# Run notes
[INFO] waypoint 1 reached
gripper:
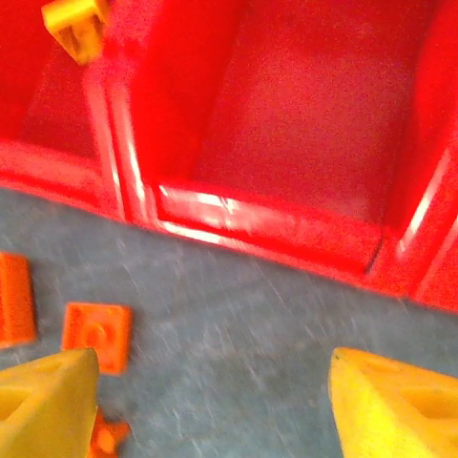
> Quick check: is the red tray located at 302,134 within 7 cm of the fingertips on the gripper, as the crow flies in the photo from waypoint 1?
No
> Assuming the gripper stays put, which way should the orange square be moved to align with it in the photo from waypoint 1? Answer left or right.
Right
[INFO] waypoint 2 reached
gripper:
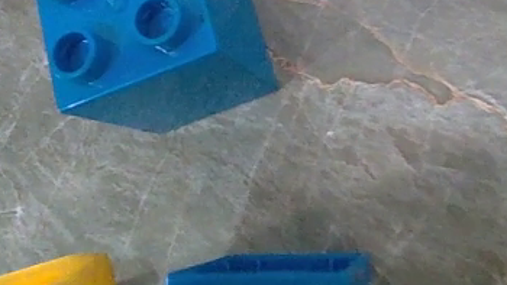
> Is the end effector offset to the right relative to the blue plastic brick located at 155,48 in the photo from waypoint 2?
Yes
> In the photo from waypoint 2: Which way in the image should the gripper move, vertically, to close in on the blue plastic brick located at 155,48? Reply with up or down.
Up
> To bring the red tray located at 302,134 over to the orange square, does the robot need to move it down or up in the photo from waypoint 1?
Down
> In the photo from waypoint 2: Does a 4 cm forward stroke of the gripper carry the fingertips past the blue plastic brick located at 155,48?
Yes
